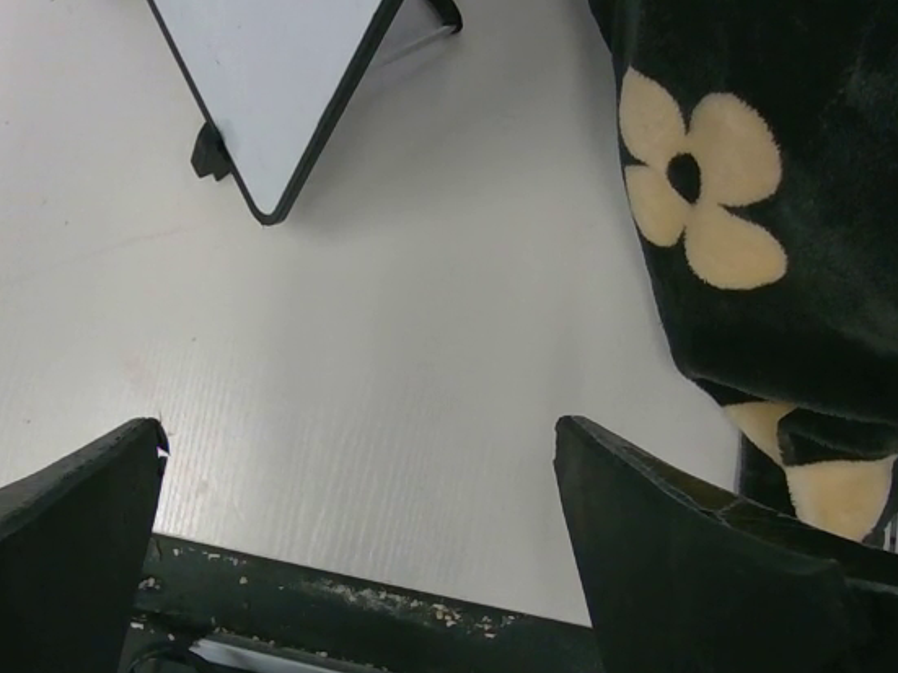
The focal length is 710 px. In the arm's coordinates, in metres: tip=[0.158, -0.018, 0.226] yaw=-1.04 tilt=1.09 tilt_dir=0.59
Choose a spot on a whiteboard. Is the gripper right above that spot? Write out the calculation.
Whiteboard: at (276, 21)
Going straight down, the gripper lands at: (406, 468)
Offset right in the image ~ -0.049 m
Offset up in the image ~ 0.188 m
Image right, in the arm's axes = (cos(yaw), sin(yaw)) = (cos(-1.04), sin(-1.04)) = (0.506, -0.862)
Image up, in the arm's axes = (-sin(yaw), cos(yaw)) = (0.862, 0.506)
Move = offset right * image right + offset up * image up = -0.049 * (0.506, -0.862) + 0.188 * (0.862, 0.506) = (0.137, 0.137) m
New position = tip + move = (0.158, -0.018) + (0.137, 0.137) = (0.295, 0.119) m
Length of the move = sqrt(0.137**2 + 0.137**2) = 0.194 m
Lined up (within 0.02 m)? 0.194 >= 0.02, so no
